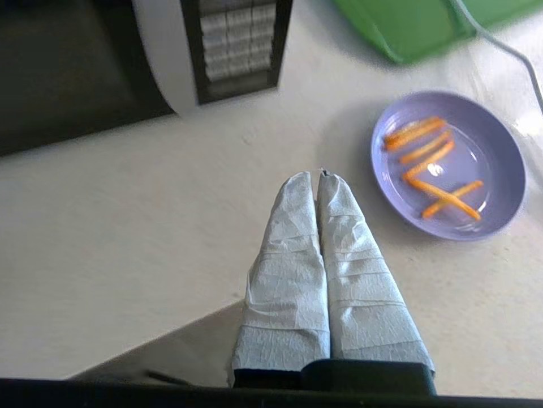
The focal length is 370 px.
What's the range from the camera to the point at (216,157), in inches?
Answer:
Measured from the camera, the point at (216,157) is 16.2 in away.
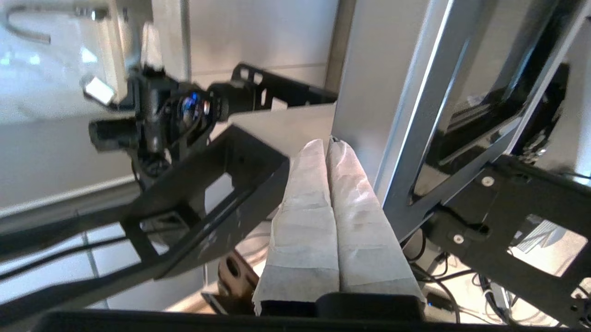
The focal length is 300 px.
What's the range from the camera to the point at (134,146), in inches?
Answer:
Measured from the camera, the point at (134,146) is 17.4 in away.
